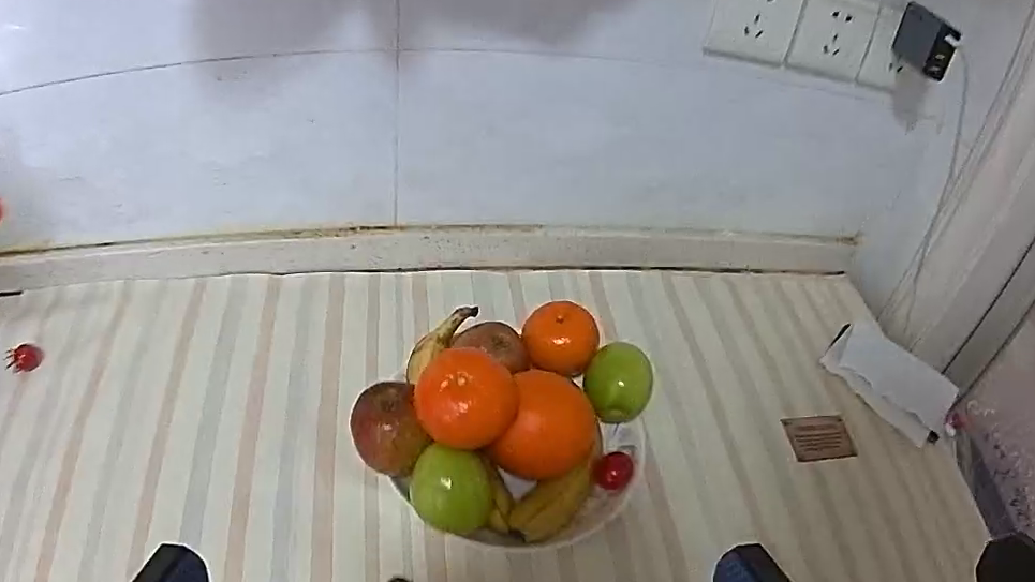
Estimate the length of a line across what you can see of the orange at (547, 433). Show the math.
Actual size: about 7.4 cm
Edge pixels: (532, 479), (567, 379)
Size in the image = sqrt((567 - 532)^2 + (479 - 379)^2) = 106 px
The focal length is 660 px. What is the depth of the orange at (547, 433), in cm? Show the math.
Distance from the camera = focal length * actual size / size in the image = 660 * 7.4 / 106 = 46.1 cm
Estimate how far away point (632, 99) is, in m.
0.55
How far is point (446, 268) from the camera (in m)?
0.67
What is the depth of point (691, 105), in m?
0.56
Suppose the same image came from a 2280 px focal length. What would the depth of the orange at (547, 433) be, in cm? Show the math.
Distance from the camera = focal length * actual size / size in the image = 2280 * 7.4 / 106 = 159.2 cm
